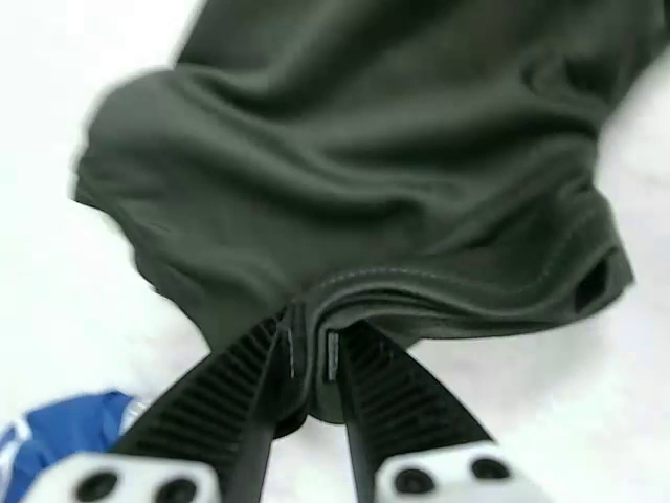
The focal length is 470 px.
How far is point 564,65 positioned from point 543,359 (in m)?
0.095

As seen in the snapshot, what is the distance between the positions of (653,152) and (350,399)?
0.123 m

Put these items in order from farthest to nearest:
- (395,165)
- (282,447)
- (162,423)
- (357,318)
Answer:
(282,447) → (395,165) → (357,318) → (162,423)

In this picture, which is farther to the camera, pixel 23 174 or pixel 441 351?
pixel 23 174

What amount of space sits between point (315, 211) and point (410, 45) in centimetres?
6.1

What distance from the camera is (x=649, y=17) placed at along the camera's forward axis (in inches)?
5.37

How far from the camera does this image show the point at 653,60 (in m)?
0.139

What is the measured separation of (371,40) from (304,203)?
0.056 metres

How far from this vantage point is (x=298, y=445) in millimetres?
199

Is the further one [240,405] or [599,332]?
[599,332]

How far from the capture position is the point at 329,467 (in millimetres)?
195

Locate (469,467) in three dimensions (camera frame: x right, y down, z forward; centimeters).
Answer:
(2.1, 3.5, 7.6)

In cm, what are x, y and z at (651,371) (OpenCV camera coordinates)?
(10.1, 3.9, 15.1)

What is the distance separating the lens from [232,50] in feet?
0.546

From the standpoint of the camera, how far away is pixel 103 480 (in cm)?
7.2

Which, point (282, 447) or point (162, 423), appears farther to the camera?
point (282, 447)

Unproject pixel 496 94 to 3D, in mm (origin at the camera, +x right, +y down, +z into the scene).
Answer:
(50, -48, 146)

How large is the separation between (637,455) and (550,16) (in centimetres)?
14.2

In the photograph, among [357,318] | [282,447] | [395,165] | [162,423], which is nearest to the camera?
[162,423]

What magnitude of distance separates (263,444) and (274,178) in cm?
8.5

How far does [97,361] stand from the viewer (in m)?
0.233

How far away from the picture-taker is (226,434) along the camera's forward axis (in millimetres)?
86

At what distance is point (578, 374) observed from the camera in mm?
158
